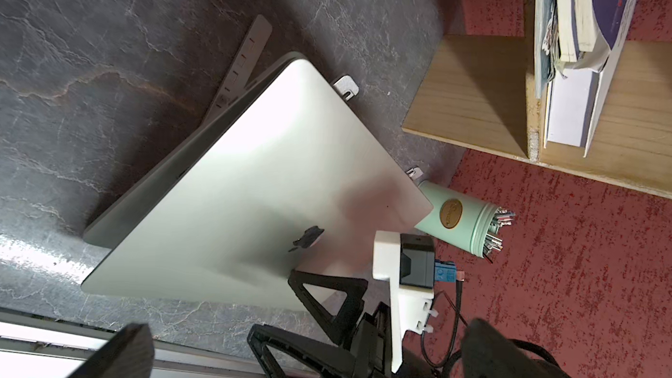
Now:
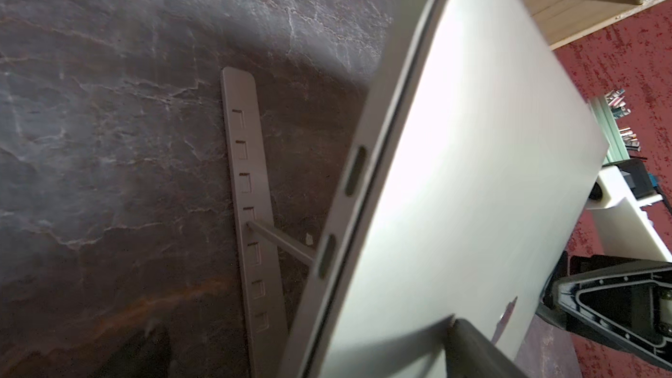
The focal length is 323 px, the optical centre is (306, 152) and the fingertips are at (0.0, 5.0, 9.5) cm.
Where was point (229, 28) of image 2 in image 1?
out of view
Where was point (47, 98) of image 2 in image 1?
out of view
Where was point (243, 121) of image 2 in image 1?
[252, 47]
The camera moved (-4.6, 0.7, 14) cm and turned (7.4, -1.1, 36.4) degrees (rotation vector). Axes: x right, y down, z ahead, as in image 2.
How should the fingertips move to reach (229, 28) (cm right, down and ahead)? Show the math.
Same point in image 1: out of view, so can't triangulate
Depth by eye ≈ 20.1 cm
Right of the camera ≈ -4.8 cm
Down from the camera ≈ -7.2 cm
From the fingertips = (right, down, depth) - fingertips = (-4.8, -7.2, 20.1) - (0.0, 5.0, 9.5) = (-4.8, -12.2, 10.6) cm
Is that point where the fingertips would close? no
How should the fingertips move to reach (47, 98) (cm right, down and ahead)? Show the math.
Same point in image 1: out of view, so can't triangulate
Depth by eye ≈ 12.3 cm
Right of the camera ≈ -9.9 cm
Down from the camera ≈ -1.9 cm
From the fingertips = (right, down, depth) - fingertips = (-9.9, -1.9, 12.3) - (0.0, 5.0, 9.5) = (-9.9, -6.9, 2.8) cm
Is that point where the fingertips would close? no
